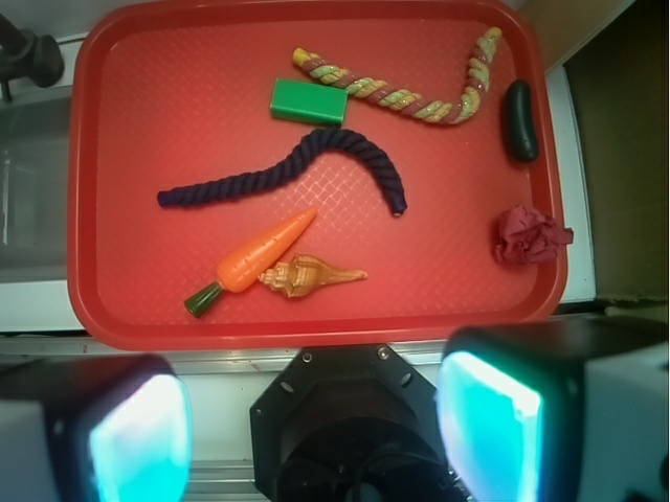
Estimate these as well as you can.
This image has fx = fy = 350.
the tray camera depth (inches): 11
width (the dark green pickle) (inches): 1
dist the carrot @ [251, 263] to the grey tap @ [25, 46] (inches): 11
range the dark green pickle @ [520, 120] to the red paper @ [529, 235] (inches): 4
